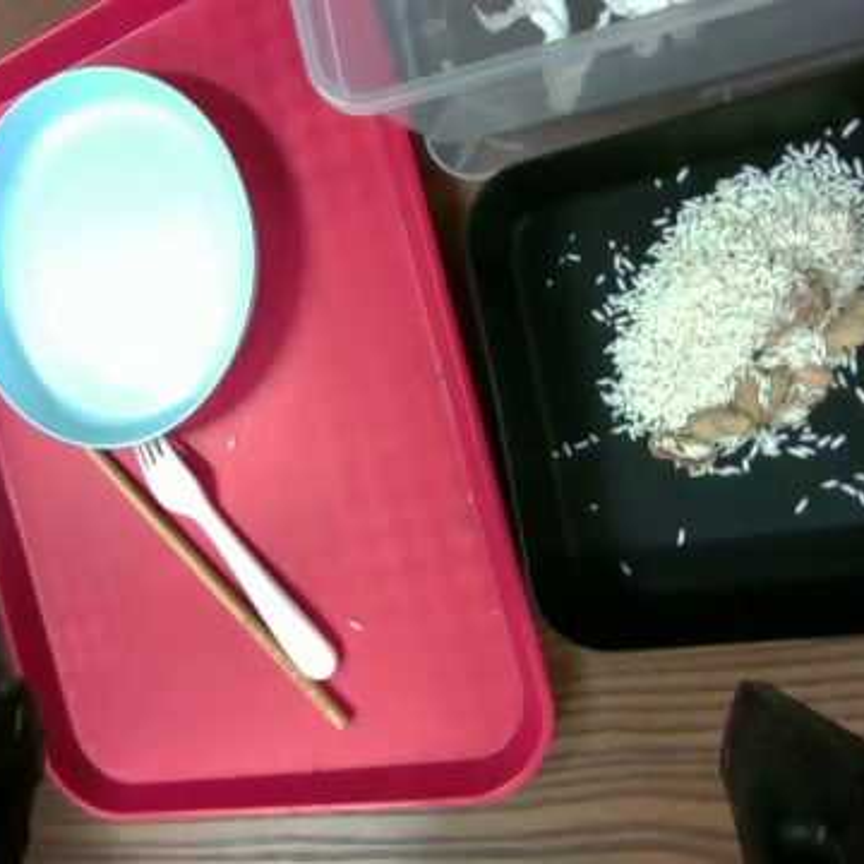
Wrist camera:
Estimate the straight-line distance from the gripper tips to the white fork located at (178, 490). (in cm)
31.6 cm

